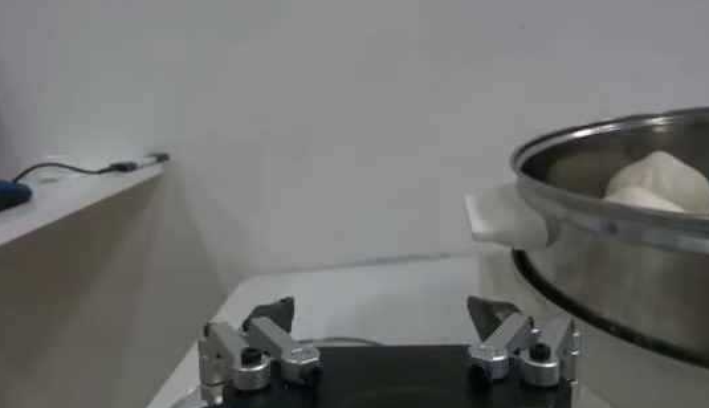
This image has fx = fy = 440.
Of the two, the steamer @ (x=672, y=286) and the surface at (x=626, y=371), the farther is the surface at (x=626, y=371).
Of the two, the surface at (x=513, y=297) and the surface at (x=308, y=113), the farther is the surface at (x=308, y=113).
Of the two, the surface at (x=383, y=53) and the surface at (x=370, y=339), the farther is the surface at (x=383, y=53).
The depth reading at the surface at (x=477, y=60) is 59 centimetres.
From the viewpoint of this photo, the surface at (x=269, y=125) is 66 centimetres away.
